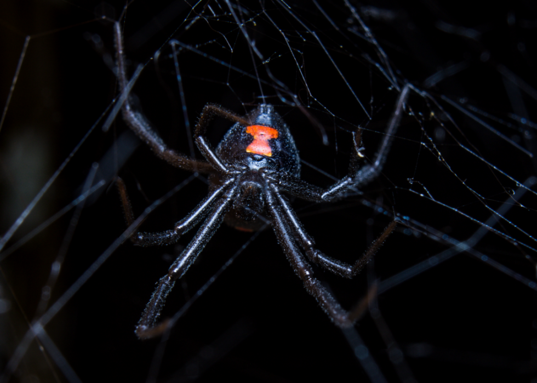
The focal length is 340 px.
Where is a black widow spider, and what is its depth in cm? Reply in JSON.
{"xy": [252, 195], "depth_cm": 3.7}
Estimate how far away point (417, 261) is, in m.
0.053
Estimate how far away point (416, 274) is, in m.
0.054
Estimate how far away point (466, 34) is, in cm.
5.0
